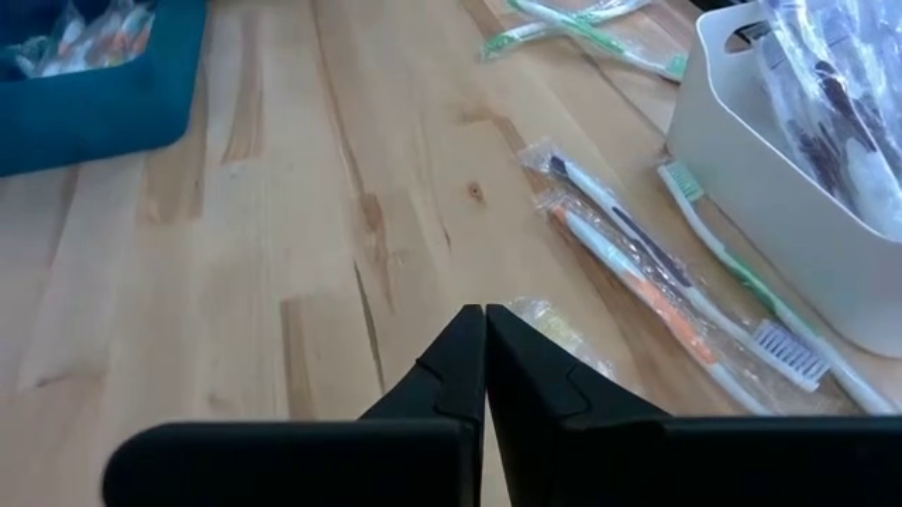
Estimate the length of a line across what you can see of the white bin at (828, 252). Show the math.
Physical size ~ 17.9 cm
Opposite edges: (694, 43), (878, 352)
Apparent size = sqrt((878 - 694)**2 + (352 - 43)**2) = 360 px
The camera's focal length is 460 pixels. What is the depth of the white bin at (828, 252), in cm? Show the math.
Depth = focal length * physical size / apparent size = 460 * 17.9 / 360 = 22.9 cm
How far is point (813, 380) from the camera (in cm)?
19.2
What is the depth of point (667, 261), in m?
0.246
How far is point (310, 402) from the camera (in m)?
0.214
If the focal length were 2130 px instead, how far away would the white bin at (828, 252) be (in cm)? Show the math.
Depth = focal length * physical size / apparent size = 2130 * 17.9 / 360 = 105.9 cm
